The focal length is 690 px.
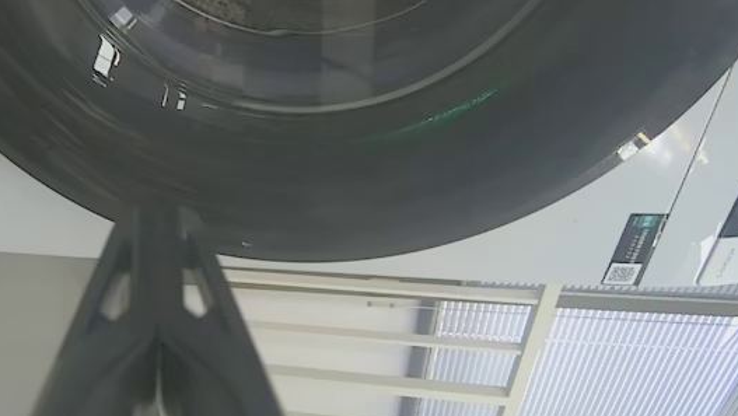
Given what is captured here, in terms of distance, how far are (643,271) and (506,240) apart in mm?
92

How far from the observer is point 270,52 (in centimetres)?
38.4

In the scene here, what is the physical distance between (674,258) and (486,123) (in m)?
0.18

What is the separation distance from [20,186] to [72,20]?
0.478 ft

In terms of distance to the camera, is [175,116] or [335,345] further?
[335,345]

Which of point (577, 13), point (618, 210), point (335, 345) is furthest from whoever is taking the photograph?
point (335, 345)

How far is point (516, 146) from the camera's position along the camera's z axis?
39.5 centimetres

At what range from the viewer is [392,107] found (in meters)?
0.39

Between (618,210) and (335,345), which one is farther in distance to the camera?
(335,345)

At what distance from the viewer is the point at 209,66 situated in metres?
0.39

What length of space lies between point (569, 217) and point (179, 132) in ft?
0.80

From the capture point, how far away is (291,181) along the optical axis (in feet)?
1.30

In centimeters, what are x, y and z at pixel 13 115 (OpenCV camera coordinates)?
(-19.5, -4.8, 34.7)

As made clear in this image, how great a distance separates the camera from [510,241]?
0.48m

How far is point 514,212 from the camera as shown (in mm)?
419

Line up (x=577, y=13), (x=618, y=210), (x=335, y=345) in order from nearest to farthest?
1. (x=577, y=13)
2. (x=618, y=210)
3. (x=335, y=345)

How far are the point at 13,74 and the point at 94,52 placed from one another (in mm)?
47

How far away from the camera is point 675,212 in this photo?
47.5cm

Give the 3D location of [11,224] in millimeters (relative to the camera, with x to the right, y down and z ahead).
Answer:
(-251, 18, 454)

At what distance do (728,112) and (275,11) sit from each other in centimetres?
25.2

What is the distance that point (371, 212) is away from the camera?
408mm

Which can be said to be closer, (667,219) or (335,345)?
(667,219)

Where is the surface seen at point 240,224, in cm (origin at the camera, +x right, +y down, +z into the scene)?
(-7.5, 1.2, 40.9)
